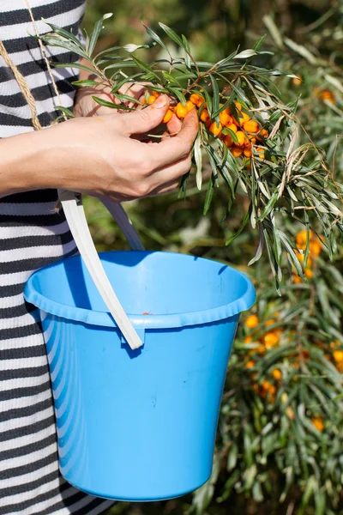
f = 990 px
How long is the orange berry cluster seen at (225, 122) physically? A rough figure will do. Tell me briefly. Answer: 13 centimetres, roughly.
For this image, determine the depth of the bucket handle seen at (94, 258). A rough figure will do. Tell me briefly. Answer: It's 93 centimetres away.
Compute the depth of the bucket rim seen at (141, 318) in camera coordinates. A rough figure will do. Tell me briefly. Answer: Close to 92 centimetres.
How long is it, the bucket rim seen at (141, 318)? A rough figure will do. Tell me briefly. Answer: around 21 centimetres
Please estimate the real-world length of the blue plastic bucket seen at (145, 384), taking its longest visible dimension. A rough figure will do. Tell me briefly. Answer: It's 25 centimetres long.
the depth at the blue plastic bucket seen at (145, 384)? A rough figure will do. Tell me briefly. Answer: 95 centimetres.
